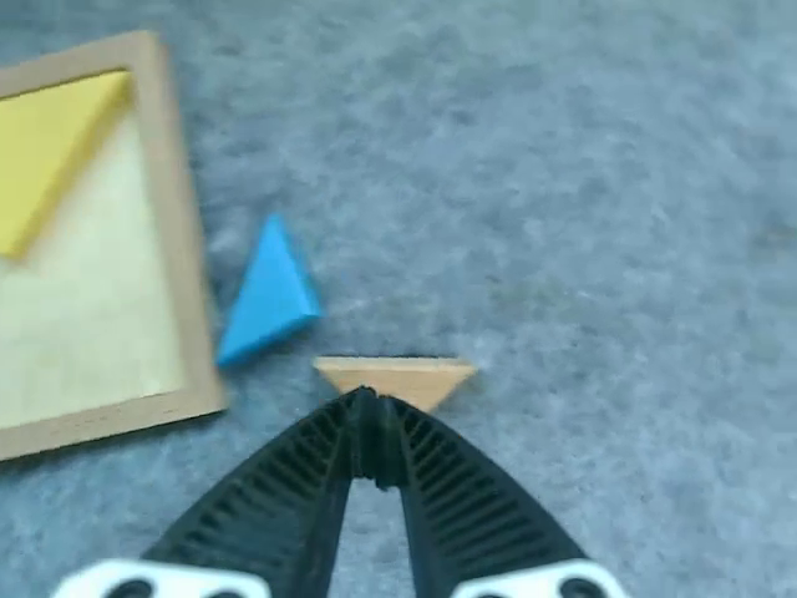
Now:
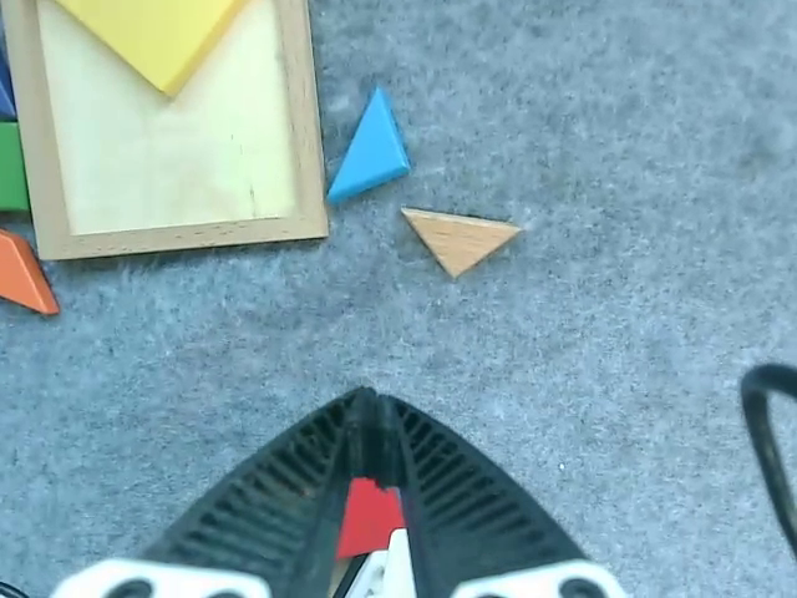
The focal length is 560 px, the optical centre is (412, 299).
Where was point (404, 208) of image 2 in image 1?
[319, 359]
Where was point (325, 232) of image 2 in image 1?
[222, 404]
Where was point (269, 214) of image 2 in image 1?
[148, 392]
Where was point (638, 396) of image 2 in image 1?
[672, 565]
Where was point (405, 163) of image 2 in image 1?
[314, 301]
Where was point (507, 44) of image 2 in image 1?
[425, 137]
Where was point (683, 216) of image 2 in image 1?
[686, 318]
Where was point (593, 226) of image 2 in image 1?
[571, 346]
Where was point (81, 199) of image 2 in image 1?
out of view
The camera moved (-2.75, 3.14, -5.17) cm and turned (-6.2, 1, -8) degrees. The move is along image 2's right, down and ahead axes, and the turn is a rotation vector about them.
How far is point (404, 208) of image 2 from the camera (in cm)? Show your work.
Match in image 1: (319, 359)
Lens distortion: small
Without the rotation = (319, 359) rotated by (6.2, -1, 8) degrees = (306, 284)
Disparity in x = 306 − 404 = -98 px
Pixels from centre = 306 − 412 = -106 px
Depth = (focal length × move right − pixels from centre × move ahead) / disparity = (560 × (-2.75) − (-106) × (-5.17)) / (-98) = (-1540 − 548.02) / (-98) = -2088.02 / (-98) = 21.3 cm
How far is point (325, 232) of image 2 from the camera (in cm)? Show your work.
Match in image 1: (222, 404)
Lens distortion: small
Without the rotation = (222, 404) rotated by (6.2, -1, 8) degrees = (205, 315)
Disparity in x = 205 − 325 = -120 px
Pixels from centre = 205 − 412 = -207 px
Depth = (focal length × move right − pixels from centre × move ahead) / disparity = (560 × (-2.75) − (-207) × (-5.17)) / (-120) = (-1540 − 1070.19) / (-120) = -2610.19 / (-120) = 21.8 cm
